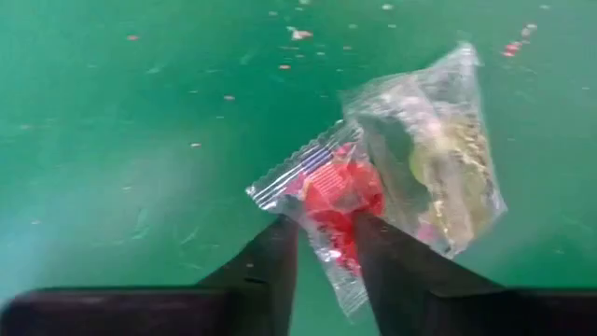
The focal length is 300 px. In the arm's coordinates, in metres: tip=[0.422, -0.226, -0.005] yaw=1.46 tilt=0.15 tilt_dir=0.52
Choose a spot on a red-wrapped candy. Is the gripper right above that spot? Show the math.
Red-wrapped candy: pixel (337, 198)
Where the gripper would land: (329, 223)
Error right in the picture ~ 0.000 m
Error up in the picture ~ 0.015 m
Picture right, in the arm's axes = (cos(yaw), sin(yaw)) = (cos(1.46), sin(1.46)) = (0.111, 0.994)
Picture up, in the arm's axes = (-sin(yaw), cos(yaw)) = (-0.994, 0.111)
Move = error right * picture right + error up * picture up = 0.000 * (0.111, 0.994) + 0.015 * (-0.994, 0.111) = (-0.015, 0.002) m
Target = tip + move = (0.422, -0.226) + (-0.015, 0.002) = (0.407, -0.224) m
Length of the move = sqrt((-0.015)**2 + 0.002**2) = 0.015 m
Lined up (within 0.02 m)? 0.015 < 0.02, so yes
